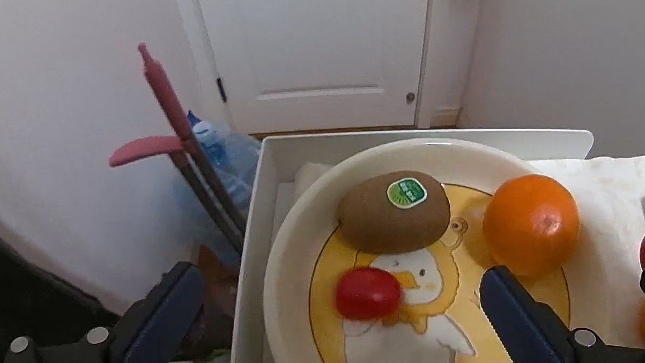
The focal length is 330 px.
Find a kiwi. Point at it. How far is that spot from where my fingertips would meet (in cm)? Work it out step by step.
Where the fingertips would meet: pixel (342, 257), depth ~ 13.1 cm
Kiwi: pixel (394, 212), depth ~ 16.8 cm
Forward = object depth - fingertip depth = 16.8 - 13.1 = 3.7 cm
Right of the fingertips ~ 2.7 cm
Down from the fingertips ~ -1.4 cm
Straight-line distance = sqrt(forward**2 + right**2 + down**2) = sqrt(3.7**2 + 2.7**2 + (-1.4)**2) = 4.8 cm
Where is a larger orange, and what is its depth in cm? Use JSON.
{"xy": [531, 222], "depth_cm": 15.0}
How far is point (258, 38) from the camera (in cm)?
101.2
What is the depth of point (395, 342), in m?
0.154
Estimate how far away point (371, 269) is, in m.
0.160
